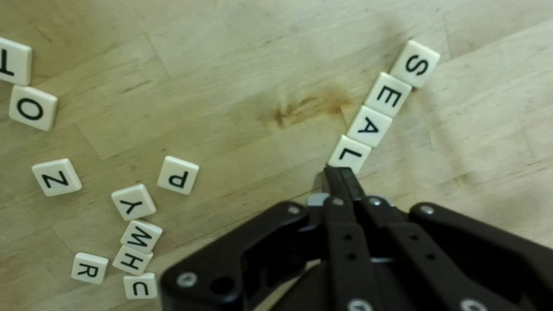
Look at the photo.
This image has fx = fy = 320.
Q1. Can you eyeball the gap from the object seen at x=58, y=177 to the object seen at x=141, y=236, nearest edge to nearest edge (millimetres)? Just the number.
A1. 33

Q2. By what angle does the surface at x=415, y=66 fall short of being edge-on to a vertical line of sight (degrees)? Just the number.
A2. 85

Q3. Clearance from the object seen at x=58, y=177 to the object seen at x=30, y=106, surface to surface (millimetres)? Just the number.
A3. 17

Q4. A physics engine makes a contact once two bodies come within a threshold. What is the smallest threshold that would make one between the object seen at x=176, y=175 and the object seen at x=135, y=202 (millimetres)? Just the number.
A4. 9

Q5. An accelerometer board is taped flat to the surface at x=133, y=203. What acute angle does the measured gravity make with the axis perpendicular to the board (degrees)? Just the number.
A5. 2

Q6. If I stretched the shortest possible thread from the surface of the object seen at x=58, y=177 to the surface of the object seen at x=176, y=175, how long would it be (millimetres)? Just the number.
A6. 40

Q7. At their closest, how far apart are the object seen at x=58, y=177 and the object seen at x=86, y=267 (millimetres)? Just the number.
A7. 42

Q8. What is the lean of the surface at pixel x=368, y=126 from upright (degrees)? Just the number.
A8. 88

